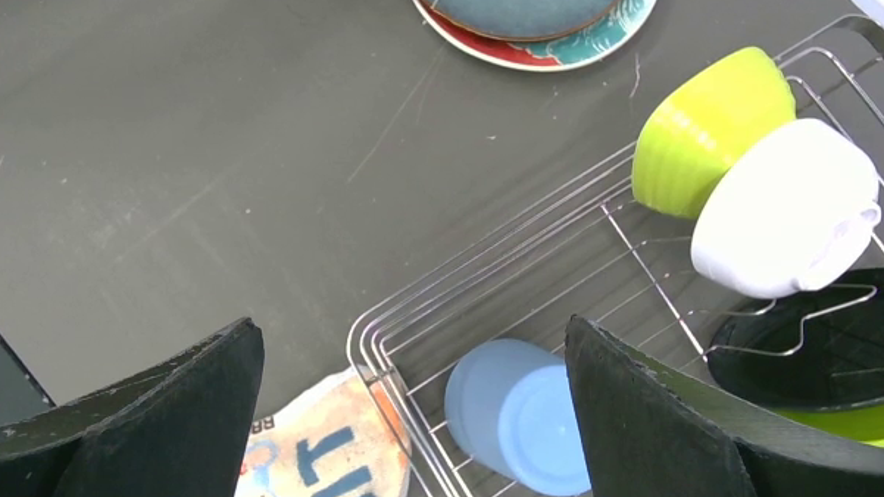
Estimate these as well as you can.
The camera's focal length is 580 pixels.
**Question:** from the fingertips, is the dish rack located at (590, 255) under 20 centimeters away
Answer yes or no.
**Answer:** No.

**Question:** What is the lateral distance, with direction, from the gripper tips to the light blue cup (centimetres)? Use a full sentence.
**Answer:** The side-to-side move that centers the gripper on the light blue cup is 4.1 centimeters to the right.

**Question:** Figure out whether the lime-green bowl located at (703, 127) lies left or right of the hand. Use a full sentence.
**Answer:** To reach the lime-green bowl located at (703, 127), the hand has to go right.

**Question:** lateral offset of the small white bowl located at (792, 215) from the gripper fingers (centimetres)? Use a full sentence.
**Answer:** The left/right gap between the gripper fingers and the small white bowl located at (792, 215) measures 19.7 centimeters to the right.

**Question:** Given the gripper's current pointing direction, how far ahead of the fingertips is the small white bowl located at (792, 215) (centimetres)? Use a full sentence.
**Answer:** The axial distance from the jaws to the small white bowl located at (792, 215) is 12.8 centimeters.

**Question:** Find the depth of the light blue cup. [centimetres] Use a full sentence.
**Answer:** The camera sees the light blue cup at a depth of 27.0 centimeters.

**Question:** Compute the distance along the gripper's forward axis from the finger tips to the lime-green bowl located at (703, 127). [centimetres] Use a full sentence.
**Answer:** Looking down the gripper's axis, the fingertips are behind the lime-green bowl located at (703, 127) by 17.8 centimeters.

